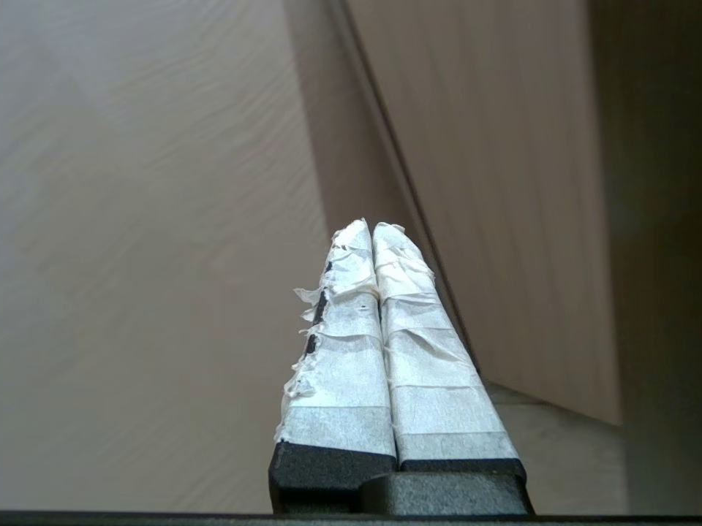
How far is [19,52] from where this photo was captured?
336 mm

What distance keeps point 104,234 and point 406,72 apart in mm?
351

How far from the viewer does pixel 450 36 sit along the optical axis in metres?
0.46

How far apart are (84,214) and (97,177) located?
33 mm

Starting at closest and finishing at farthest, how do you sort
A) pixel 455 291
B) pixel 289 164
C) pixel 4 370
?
1. pixel 4 370
2. pixel 289 164
3. pixel 455 291

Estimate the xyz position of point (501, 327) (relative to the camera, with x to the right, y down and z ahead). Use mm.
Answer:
(247, 107, 787)

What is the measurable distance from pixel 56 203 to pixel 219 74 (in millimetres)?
193

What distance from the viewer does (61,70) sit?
0.36 meters

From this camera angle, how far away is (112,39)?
379mm

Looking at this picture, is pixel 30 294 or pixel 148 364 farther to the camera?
pixel 148 364

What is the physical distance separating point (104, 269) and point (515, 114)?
421mm

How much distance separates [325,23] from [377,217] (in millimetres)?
255

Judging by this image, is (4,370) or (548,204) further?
(548,204)

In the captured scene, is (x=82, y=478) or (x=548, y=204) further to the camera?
(x=548, y=204)

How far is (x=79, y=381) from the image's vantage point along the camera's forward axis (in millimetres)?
413

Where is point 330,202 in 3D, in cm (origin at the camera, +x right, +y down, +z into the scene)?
(-2.6, -7.6, 59.8)

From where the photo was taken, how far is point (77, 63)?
364mm

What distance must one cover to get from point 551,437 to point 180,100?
816 millimetres

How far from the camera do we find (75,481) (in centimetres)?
42.8

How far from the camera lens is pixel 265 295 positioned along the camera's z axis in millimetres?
551

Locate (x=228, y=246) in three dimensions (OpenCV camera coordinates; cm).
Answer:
(-13.0, -1.8, 50.0)

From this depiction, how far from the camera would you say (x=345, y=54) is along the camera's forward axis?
55.9 centimetres

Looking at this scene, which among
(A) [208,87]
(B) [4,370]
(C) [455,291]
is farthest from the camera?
(C) [455,291]
